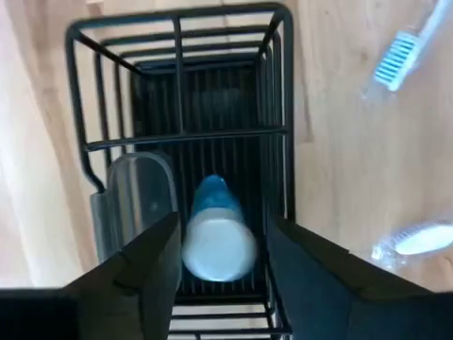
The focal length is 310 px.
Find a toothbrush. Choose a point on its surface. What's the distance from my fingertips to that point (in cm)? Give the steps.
Where the fingertips would meet: pixel (225, 227), depth ≈ 11.0 cm
Toothbrush: pixel (396, 64), depth ≈ 17.9 cm
Ahead = object depth - fingertip depth = 17.9 - 11.0 = 6.9 cm
Right of the fingertips ≈ 10.8 cm
Down from the fingertips ≈ -8.3 cm
Distance = sqrt(ahead^2 + right^2 + down^2) = sqrt(6.9^2 + 10.8^2 + (-8.3)^2) = 15.3 cm
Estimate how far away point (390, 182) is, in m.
0.19
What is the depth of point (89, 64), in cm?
20.0
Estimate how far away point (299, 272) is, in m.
0.08
